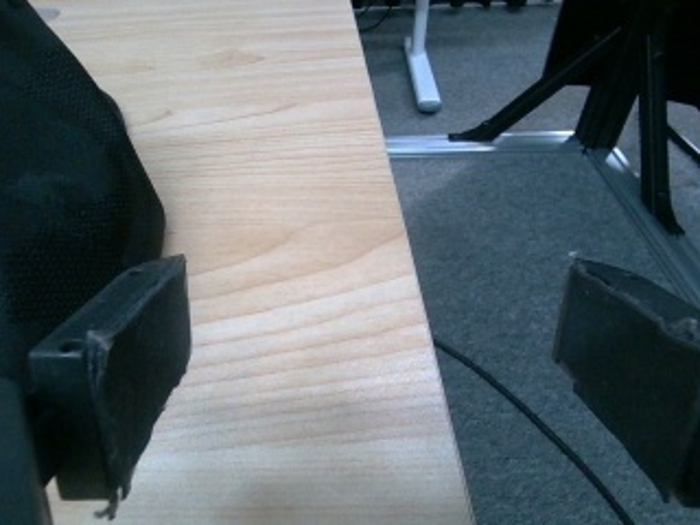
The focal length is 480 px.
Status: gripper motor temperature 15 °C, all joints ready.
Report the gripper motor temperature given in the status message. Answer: The gripper motor temperature is 15 °C.
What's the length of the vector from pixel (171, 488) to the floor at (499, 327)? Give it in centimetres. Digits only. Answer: 88.4
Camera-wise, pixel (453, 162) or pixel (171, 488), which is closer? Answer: pixel (171, 488)
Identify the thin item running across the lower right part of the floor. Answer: It is a black cable.
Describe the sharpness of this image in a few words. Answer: Slightly soft and grainy
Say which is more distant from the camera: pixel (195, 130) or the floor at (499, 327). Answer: floor at (499, 327)
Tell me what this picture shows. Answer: Two dark gripper fingers are seen above the edge of a light wood-grain table, with a black mesh-textured item on the left and a grey carpeted floor with a black cable on the right.
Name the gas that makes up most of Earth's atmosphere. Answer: Nitrogen
